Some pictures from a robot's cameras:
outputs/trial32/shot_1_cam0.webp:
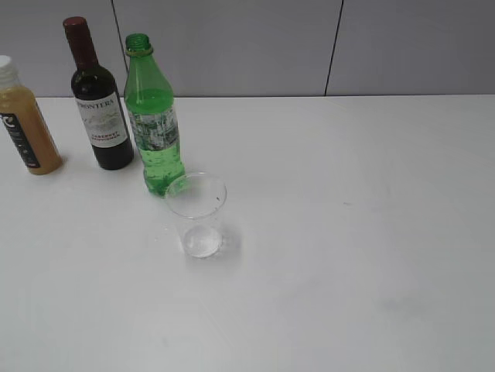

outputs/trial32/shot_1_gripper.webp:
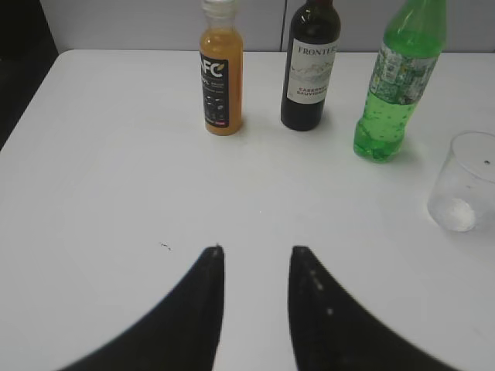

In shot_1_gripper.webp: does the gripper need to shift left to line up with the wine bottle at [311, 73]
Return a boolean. False
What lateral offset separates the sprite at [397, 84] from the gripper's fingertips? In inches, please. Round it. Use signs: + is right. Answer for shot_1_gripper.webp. 6
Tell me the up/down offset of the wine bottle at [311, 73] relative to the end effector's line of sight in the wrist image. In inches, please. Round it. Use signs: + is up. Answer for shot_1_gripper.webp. 1
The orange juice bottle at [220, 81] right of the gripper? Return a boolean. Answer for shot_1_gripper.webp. False
